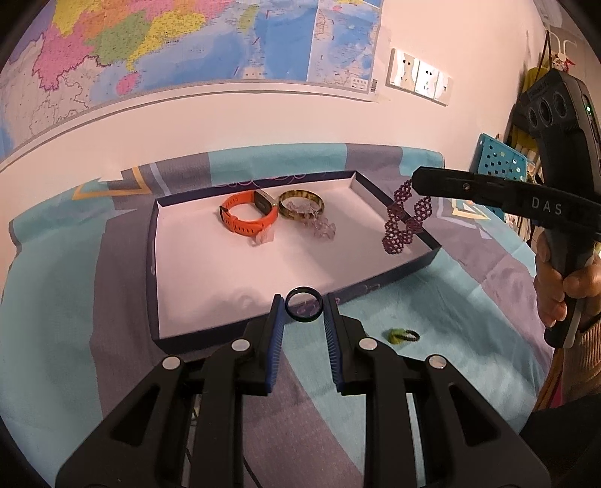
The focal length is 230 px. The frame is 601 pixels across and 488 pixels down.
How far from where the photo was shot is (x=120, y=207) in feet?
0.904

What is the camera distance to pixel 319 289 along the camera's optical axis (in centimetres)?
21.3

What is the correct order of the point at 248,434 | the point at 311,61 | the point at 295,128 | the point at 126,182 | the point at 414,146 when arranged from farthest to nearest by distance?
the point at 414,146 > the point at 295,128 > the point at 311,61 > the point at 126,182 > the point at 248,434

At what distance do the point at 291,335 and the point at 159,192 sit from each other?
29.0 centimetres

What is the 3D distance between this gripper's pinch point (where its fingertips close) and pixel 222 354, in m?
0.065

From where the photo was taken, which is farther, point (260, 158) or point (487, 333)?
point (260, 158)

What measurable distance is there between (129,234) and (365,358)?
286 mm

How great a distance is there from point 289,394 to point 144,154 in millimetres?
357

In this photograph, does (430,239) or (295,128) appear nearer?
(430,239)

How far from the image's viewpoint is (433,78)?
1.252 feet

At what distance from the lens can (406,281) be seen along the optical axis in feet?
0.763

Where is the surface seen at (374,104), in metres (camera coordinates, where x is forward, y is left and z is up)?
(0.391, -0.146, 0.277)

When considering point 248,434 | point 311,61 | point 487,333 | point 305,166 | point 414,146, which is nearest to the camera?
point 248,434

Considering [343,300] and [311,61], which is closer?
[343,300]

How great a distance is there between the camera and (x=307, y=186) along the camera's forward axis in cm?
32.8

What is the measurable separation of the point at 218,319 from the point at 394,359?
0.150 metres

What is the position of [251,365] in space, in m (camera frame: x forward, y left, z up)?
(0.071, 0.018, -0.043)

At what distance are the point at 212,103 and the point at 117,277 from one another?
264 millimetres

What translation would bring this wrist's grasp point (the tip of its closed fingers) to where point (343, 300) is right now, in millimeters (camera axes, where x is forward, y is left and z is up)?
(66, -36, -16)

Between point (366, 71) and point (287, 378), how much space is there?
476 millimetres

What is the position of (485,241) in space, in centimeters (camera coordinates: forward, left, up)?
(31.4, -32.5, 0.1)

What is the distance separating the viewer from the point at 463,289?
0.752ft

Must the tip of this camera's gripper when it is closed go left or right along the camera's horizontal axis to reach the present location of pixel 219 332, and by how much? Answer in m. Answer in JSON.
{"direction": "left", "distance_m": 0.058}

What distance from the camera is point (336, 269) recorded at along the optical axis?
23.4 cm

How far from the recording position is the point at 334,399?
0.139 metres

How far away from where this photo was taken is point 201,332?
13.7 centimetres

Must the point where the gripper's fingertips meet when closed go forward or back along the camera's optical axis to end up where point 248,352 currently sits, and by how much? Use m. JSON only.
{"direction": "back", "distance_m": 0.057}
